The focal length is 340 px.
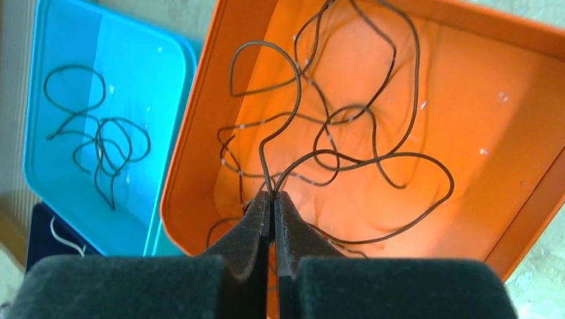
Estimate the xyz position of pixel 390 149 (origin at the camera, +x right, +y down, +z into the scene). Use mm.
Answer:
(65, -6, 202)

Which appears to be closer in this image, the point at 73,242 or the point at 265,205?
the point at 265,205

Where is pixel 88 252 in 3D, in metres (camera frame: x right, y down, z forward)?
(-0.208, 0.100, 0.352)

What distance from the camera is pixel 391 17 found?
0.194 meters

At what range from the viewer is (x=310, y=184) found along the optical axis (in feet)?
0.760

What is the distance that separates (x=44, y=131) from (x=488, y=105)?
36.7 cm

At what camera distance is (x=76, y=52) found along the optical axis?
0.313 metres

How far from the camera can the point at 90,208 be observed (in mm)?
311

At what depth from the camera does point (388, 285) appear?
3.2 centimetres

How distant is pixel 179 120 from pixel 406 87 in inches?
5.44

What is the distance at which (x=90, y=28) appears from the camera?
31.4 cm

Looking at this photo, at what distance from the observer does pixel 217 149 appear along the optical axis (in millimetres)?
249

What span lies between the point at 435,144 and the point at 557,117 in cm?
5.5

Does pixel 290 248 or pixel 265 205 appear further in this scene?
pixel 265 205

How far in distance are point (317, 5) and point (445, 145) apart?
11.6cm

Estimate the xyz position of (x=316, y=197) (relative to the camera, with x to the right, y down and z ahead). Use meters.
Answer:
(0.023, 0.026, 0.231)

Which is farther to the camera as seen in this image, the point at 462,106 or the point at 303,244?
the point at 462,106

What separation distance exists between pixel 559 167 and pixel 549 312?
78 mm

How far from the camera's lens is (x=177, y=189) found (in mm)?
231

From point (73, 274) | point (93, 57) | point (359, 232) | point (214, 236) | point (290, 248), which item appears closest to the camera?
point (73, 274)

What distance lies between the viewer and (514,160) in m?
0.172

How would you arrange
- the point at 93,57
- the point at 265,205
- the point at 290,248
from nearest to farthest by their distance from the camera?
the point at 290,248, the point at 265,205, the point at 93,57

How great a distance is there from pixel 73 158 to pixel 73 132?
0.029 meters
